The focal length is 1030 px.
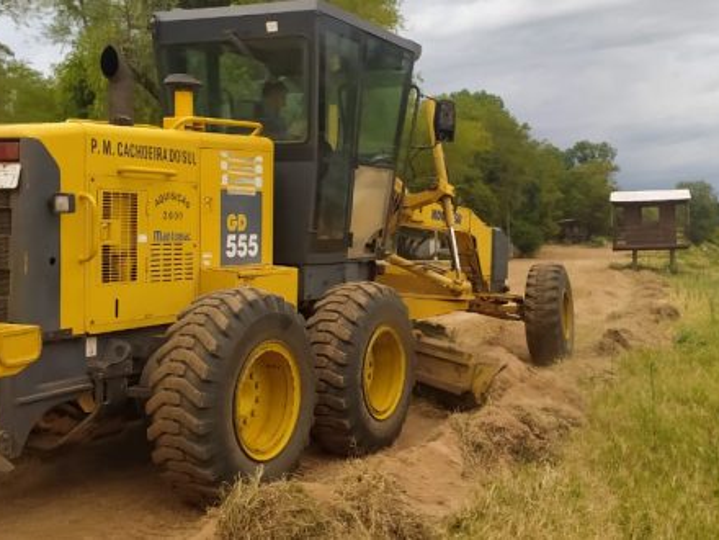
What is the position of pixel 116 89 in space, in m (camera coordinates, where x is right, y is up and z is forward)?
(-1.44, 1.08, 6.26)

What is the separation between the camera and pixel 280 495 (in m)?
4.67

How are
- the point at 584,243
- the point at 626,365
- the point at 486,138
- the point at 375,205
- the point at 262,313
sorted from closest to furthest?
the point at 262,313, the point at 375,205, the point at 626,365, the point at 486,138, the point at 584,243

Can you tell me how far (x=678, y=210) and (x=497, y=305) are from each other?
78.3 feet

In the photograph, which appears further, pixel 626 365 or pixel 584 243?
pixel 584 243

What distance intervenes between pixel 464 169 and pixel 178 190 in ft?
131

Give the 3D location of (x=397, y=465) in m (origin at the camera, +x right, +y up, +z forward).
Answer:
(0.21, -1.08, 5.73)

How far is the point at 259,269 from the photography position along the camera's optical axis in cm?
652

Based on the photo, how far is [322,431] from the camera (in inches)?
248

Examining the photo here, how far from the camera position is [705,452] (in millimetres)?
6500

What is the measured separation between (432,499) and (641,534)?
106 cm

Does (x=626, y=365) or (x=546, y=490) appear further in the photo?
(x=626, y=365)

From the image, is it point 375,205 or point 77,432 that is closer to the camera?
point 77,432

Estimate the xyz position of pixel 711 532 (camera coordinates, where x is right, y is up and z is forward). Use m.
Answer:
(1.74, -1.30, 5.01)

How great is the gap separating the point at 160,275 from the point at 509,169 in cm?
4790

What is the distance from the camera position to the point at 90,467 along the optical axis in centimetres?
647

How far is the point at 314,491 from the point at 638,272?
27468 millimetres

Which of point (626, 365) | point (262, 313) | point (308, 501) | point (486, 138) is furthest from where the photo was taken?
point (486, 138)

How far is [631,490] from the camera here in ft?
18.8

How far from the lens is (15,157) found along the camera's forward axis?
5.24 metres

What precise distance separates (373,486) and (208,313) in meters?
1.21

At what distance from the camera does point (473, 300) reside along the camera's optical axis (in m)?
9.80

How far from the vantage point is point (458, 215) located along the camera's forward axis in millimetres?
10069
